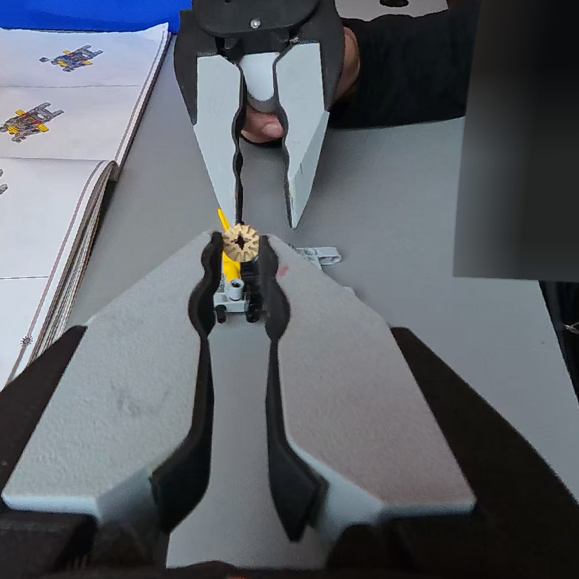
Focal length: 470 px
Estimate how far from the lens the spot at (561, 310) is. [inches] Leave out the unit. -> 14
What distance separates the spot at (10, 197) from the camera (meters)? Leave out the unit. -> 0.29
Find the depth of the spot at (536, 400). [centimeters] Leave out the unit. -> 23
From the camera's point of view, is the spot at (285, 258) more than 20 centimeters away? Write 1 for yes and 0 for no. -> 0
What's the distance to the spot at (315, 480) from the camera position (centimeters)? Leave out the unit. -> 7
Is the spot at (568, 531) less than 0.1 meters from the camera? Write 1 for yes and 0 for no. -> 1
